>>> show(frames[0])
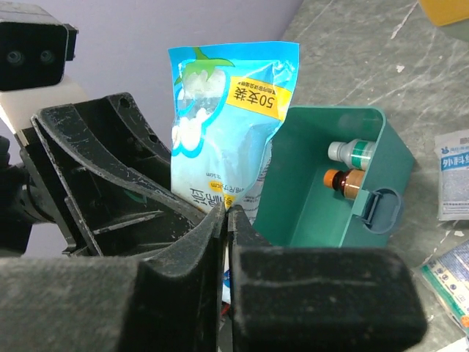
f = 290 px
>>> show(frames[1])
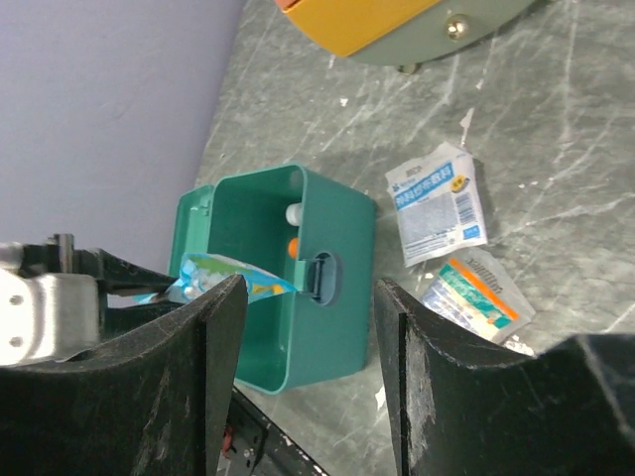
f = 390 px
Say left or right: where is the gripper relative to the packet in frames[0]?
left
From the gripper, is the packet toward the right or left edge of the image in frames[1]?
right
